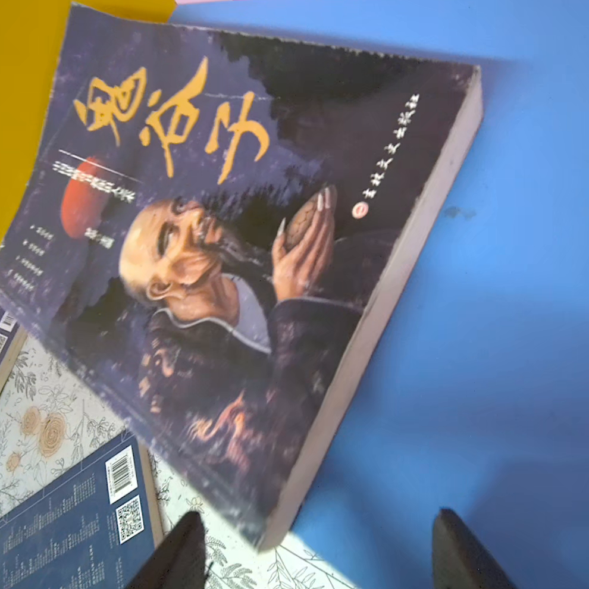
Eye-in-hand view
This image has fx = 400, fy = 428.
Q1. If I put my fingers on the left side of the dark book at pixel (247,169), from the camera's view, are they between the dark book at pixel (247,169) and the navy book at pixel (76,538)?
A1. Yes.

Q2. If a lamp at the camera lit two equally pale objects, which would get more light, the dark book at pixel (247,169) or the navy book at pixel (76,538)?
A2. The dark book.

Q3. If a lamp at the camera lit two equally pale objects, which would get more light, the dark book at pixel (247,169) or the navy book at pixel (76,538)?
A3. The dark book.

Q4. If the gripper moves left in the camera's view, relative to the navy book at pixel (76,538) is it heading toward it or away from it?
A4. Toward it.

